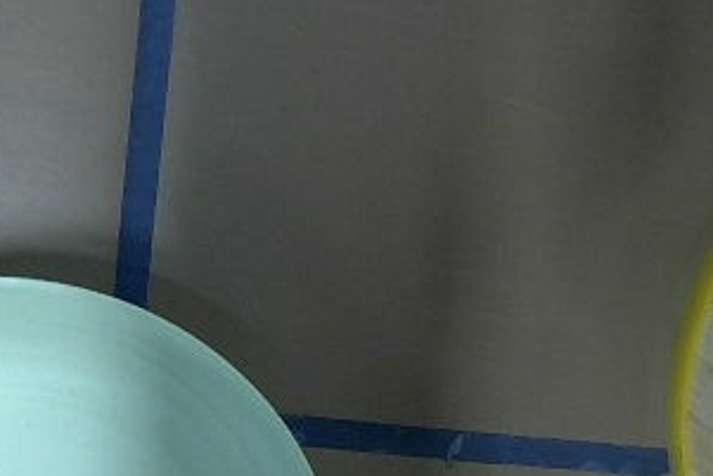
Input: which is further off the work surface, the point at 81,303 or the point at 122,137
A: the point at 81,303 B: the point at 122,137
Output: A
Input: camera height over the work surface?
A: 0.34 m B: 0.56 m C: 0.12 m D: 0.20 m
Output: A
